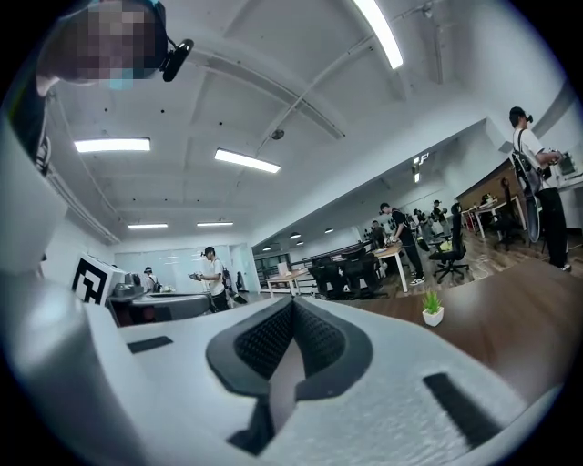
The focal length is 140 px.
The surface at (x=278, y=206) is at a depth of 458.4 cm.
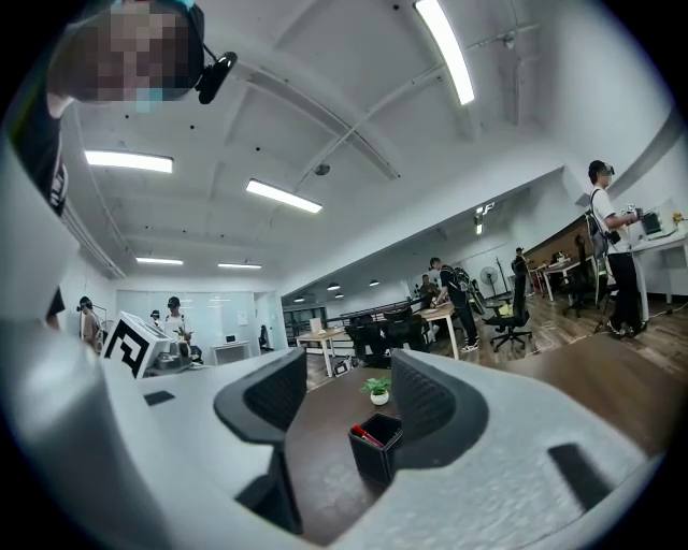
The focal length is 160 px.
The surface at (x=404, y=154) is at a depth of 247.0 cm.
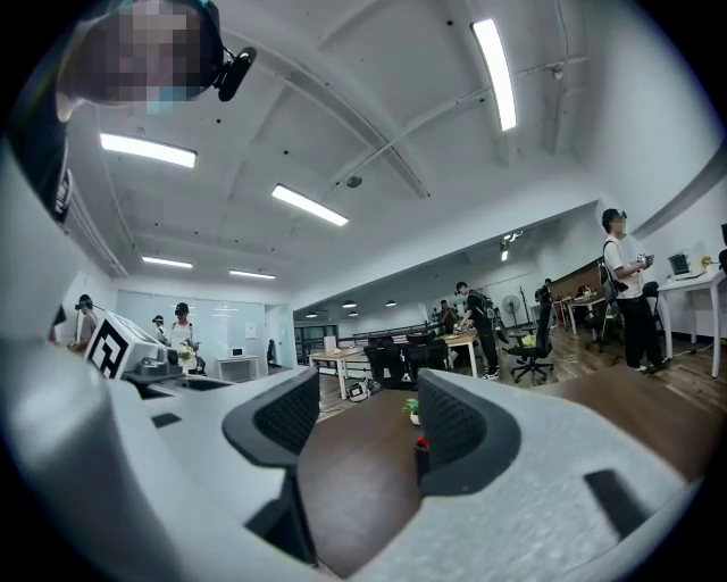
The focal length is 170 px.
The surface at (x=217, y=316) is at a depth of 397.8 cm.
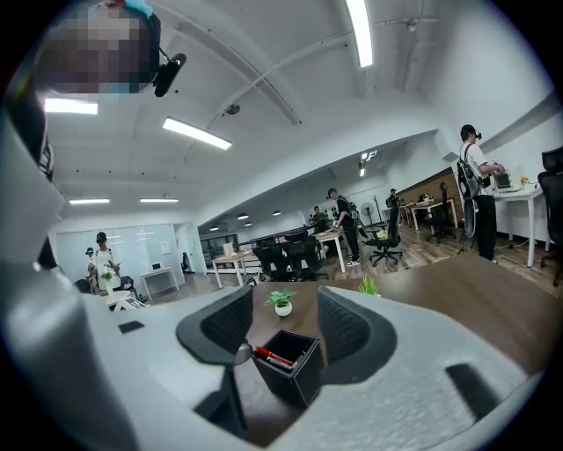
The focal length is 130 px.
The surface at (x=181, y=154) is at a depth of 286.3 cm.
